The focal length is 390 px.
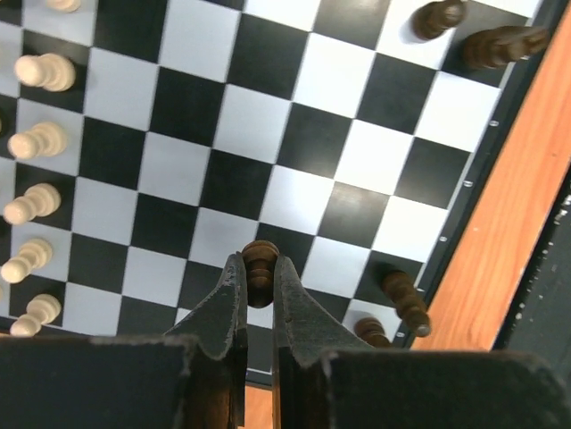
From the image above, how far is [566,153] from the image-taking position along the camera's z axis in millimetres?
218

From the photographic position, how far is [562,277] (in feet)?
0.800

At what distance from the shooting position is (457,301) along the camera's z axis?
24.6cm

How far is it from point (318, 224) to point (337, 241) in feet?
0.048

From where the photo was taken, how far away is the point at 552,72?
0.670ft

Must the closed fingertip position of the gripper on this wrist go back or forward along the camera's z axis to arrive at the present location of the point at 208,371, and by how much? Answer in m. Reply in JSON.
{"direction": "back", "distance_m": 0.110}

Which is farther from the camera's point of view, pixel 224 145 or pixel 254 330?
pixel 254 330

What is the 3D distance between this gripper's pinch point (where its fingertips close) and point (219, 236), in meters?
0.064

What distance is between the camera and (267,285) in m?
0.120

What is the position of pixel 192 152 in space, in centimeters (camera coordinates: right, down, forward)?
(-4.7, -3.1, 19.1)

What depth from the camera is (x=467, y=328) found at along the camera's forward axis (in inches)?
9.94

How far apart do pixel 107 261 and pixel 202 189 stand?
6.9cm

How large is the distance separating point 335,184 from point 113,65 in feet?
0.399

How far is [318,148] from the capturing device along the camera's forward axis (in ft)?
0.637

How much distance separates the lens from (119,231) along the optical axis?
203mm

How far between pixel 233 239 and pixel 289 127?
6.6 centimetres

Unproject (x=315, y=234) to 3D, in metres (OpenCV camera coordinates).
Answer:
(0.016, 0.011, 0.209)

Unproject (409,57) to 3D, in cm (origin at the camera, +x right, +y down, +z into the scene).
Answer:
(5.8, -7.3, 18.3)

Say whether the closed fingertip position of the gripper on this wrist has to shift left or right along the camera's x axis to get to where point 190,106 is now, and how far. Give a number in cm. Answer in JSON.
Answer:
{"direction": "left", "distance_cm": 3.7}

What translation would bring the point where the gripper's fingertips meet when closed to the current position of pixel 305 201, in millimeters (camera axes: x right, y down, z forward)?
(19, -26, 54)

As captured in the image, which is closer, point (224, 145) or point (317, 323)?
point (317, 323)

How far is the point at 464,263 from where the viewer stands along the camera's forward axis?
0.778 feet

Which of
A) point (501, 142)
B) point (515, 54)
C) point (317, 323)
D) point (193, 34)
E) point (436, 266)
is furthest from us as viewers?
point (436, 266)

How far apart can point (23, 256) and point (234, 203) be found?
112 millimetres

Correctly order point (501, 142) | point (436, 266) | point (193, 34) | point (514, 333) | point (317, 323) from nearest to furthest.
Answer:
point (317, 323) < point (193, 34) < point (501, 142) < point (436, 266) < point (514, 333)

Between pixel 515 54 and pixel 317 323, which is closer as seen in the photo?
pixel 317 323
